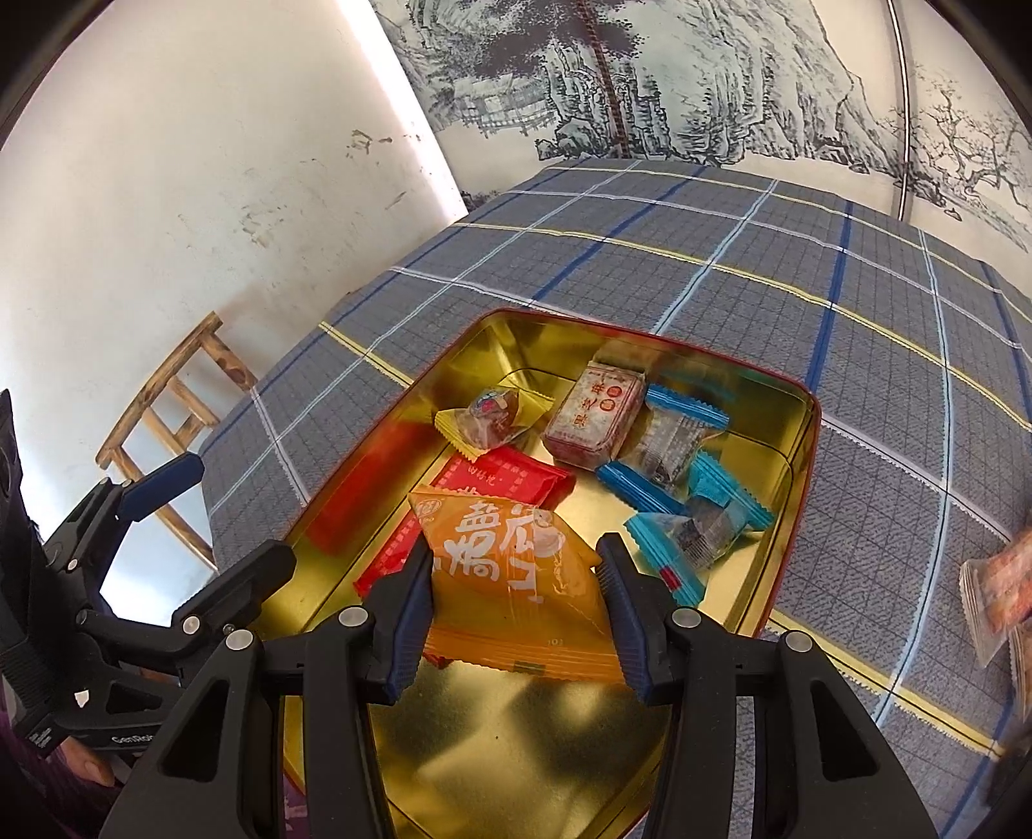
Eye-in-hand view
The tray @ 516,742 is the target; the vertical direction the brown boxed snack needs to travel in the image is down.
Going from the yellow-edged candy @ 494,417 to the orange snack packet @ 516,575 in camera left/right, up/down and forward/back terms: 1.1 centimetres right, 4.4 centimetres down and 10.1 centimetres back.
In distance from the camera, the orange snack packet compared with the brown boxed snack is closer.
versus the yellow-edged candy, the tray @ 516,742 in camera depth: closer
